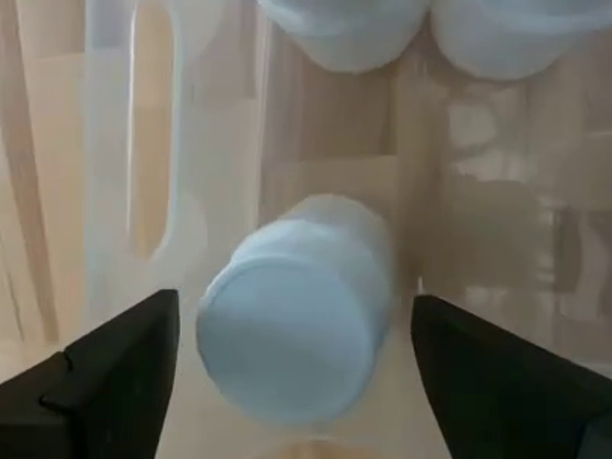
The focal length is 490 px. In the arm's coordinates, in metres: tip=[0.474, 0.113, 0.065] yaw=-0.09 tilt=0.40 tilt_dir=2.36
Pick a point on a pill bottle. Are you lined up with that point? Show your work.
Pill bottle: pixel (293, 317)
Where the gripper would land: (304, 319)
Gap right in the image: about 0.002 m
Gap up in the image: about 0.005 m
Image right, in the arm's axes = (cos(yaw), sin(yaw)) = (cos(-0.09), sin(-0.09)) = (0.996, -0.090)
Image up, in the arm's axes = (-sin(yaw), cos(yaw)) = (0.090, 0.996)
Move = gap right * image right + gap up * image up = 0.002 * (0.996, -0.090) + 0.005 * (0.090, 0.996) = (0.002, 0.005) m
New position = tip + move = (0.474, 0.113) + (0.002, 0.005) = (0.476, 0.118) m
Length of the move = sqrt(0.002^2 + 0.005^2) = 0.005 m
Lined up (within 0.02 m)? 0.005 < 0.02, so yes
